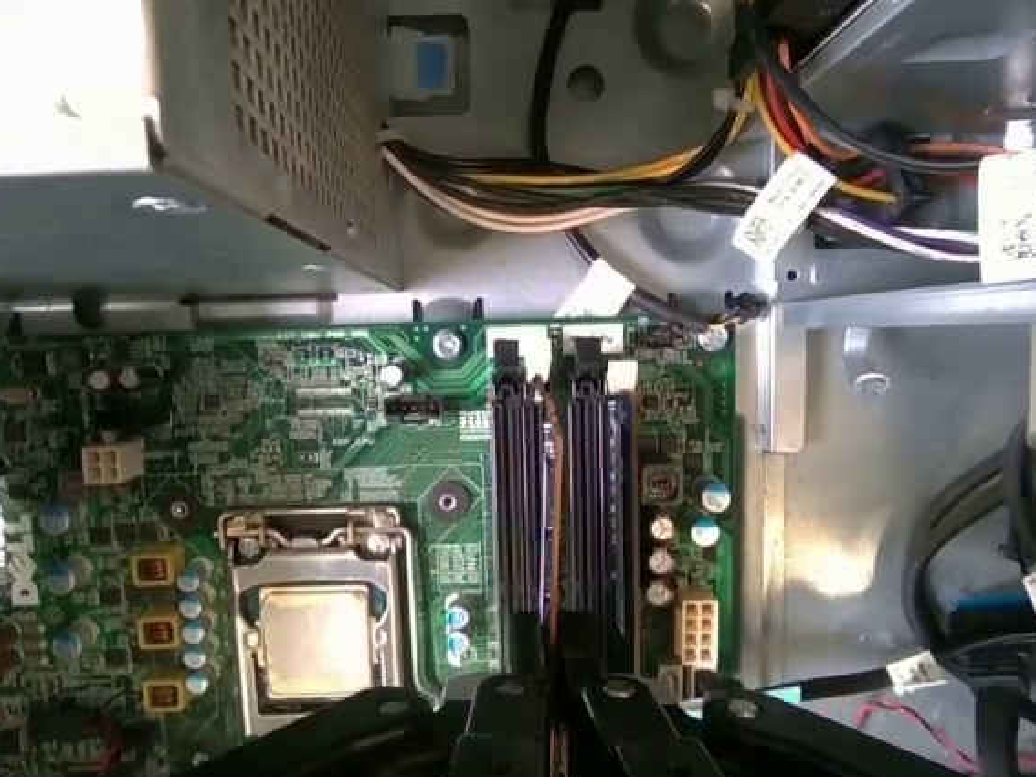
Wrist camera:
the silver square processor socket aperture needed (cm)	3
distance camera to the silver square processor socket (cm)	20
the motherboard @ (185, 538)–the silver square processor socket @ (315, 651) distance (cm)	5
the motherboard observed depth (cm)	20
